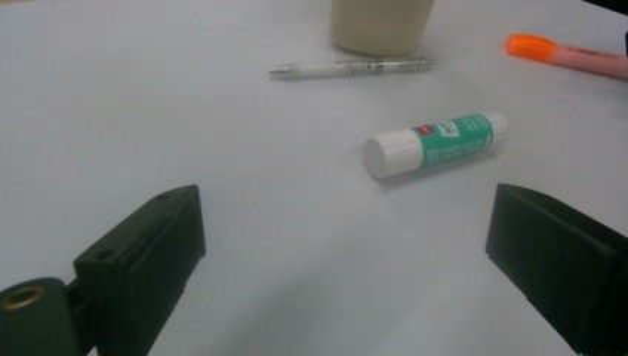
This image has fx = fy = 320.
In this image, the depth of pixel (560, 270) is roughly 7.1 cm.
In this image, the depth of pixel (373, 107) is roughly 24.5 cm.
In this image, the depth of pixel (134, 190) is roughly 17.4 cm.
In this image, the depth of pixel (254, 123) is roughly 21.9 cm.
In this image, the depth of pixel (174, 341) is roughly 12.9 cm.
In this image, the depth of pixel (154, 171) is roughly 18.4 cm.
